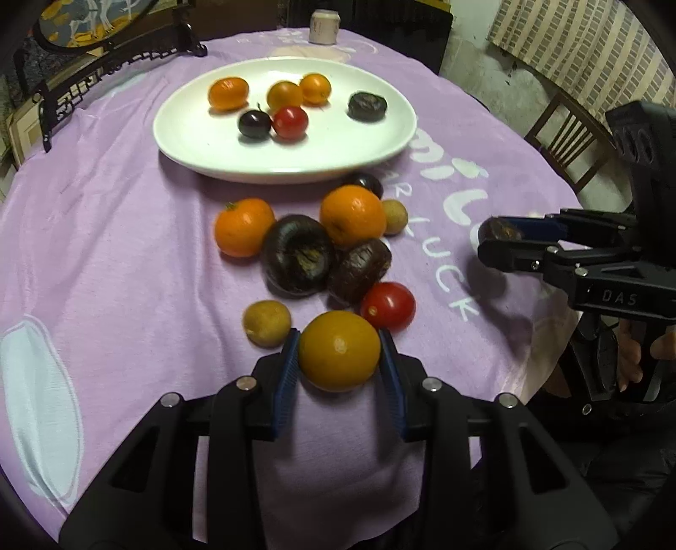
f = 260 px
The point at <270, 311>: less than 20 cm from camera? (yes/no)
Yes.
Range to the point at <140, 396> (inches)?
3.9 in.
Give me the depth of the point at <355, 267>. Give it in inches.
4.9 in.
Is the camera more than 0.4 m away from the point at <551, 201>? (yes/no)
No.
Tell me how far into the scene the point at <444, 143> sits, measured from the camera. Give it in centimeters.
25.2 cm.
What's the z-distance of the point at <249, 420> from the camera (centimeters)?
6.4 cm.
